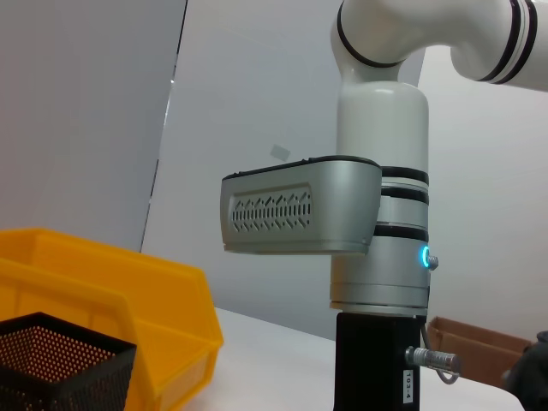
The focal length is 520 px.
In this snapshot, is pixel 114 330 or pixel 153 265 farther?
pixel 153 265

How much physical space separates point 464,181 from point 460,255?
1.363 ft

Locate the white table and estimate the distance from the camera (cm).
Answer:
(274, 364), 62.9 cm

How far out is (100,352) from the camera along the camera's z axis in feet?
1.014

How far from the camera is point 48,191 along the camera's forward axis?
2.050 feet

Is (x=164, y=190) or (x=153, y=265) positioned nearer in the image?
(x=153, y=265)

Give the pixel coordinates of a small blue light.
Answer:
(424,257)

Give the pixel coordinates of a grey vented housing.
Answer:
(300, 210)

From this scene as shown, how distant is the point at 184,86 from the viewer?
34.27 inches

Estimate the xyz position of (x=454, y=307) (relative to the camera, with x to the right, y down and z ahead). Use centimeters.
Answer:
(104.1, 56.0, 294.5)

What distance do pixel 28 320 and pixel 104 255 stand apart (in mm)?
195

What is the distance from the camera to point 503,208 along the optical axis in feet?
9.437

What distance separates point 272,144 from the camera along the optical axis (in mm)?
870

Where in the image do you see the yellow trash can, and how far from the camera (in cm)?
(111, 295), 36.1 cm

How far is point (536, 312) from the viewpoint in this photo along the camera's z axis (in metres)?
2.919

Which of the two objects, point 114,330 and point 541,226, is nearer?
point 114,330

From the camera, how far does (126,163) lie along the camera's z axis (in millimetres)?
779

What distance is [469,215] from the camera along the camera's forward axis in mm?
2891

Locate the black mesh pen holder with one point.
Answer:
(60,360)

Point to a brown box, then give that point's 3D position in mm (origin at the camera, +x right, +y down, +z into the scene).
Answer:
[471, 342], at (1159, 772, 3006)

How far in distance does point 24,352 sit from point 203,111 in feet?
2.007

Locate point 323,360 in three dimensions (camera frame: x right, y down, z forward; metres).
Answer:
(0.072, 0.199, 0.683)

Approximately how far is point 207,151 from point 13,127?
0.363m
